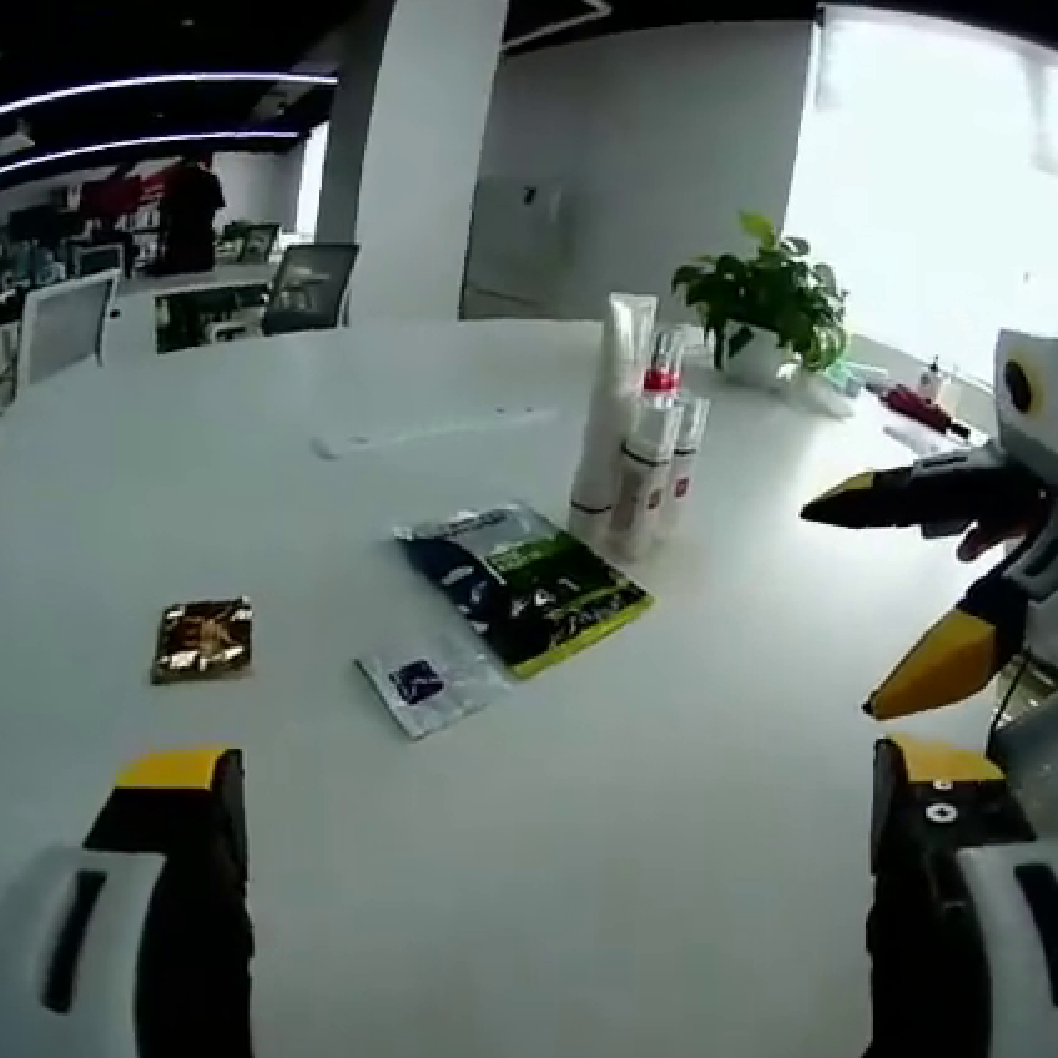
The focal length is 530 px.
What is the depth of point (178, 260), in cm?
242.6
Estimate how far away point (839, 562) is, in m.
0.441
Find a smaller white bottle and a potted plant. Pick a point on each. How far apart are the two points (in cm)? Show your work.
Smaller white bottle: pixel (650, 445), depth ≈ 35.4 cm
Potted plant: pixel (772, 303), depth ≈ 93.8 cm
Difference in the image plane ≈ 51.5 cm
Depth difference = 93.8 - 35.4 = 58.4 cm
Distance = sqrt(difference in the image plane^2 + depth difference^2) = sqrt(51.5^2 + 58.4^2) = 77.9 cm
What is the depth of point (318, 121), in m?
4.480
